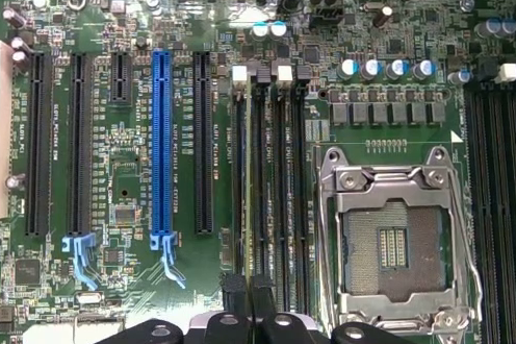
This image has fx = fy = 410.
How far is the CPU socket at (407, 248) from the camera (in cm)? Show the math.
Actual size ≈ 8.0 cm
Endpoints: (316, 250), (470, 247)
Size in pixels = √((470 - 316)² + (250 - 247)²) = 154 px
Depth = focal length × actual size / size in pixels = 410 × 8.0 / 154 = 21.3 cm
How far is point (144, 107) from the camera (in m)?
0.211
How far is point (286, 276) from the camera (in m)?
0.204
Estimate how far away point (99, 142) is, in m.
0.209
